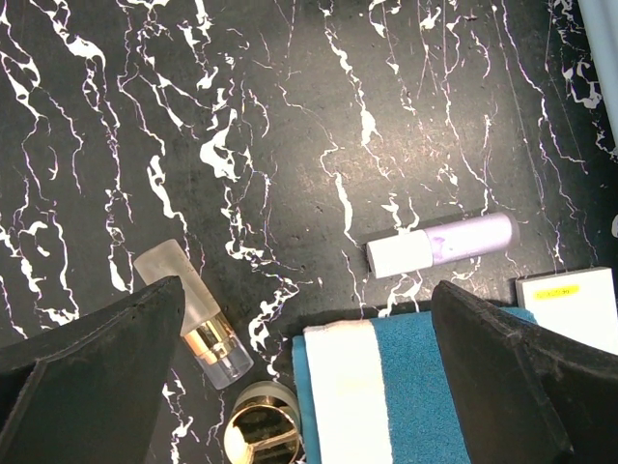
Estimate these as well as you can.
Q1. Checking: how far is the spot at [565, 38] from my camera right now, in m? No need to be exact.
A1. 0.34 meters

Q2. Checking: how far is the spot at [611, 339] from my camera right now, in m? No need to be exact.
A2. 0.34 meters

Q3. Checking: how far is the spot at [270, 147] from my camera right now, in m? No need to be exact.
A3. 0.34 meters

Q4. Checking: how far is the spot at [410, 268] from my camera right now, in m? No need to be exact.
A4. 0.32 meters

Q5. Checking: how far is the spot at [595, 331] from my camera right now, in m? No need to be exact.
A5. 0.34 meters

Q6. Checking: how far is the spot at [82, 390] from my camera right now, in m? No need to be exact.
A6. 0.08 meters

